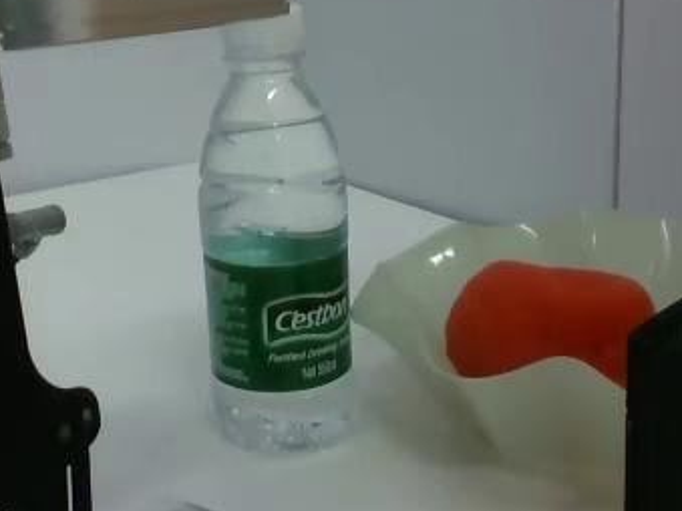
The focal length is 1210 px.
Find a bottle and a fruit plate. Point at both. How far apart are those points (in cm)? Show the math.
Bottle: pixel (274, 202), depth ~ 46.5 cm
Fruit plate: pixel (552, 417), depth ~ 43.3 cm
Difference across the image ~ 12.5 cm
Depth difference = 46.5 - 43.3 = 3.2 cm
Straight-line distance = sqrt(difference across the image**2 + depth difference**2) = sqrt(12.5**2 + 3.2**2) = 12.9 cm
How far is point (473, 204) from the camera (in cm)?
79.3
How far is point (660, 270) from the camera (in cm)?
57.7
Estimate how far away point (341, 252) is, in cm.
48.3
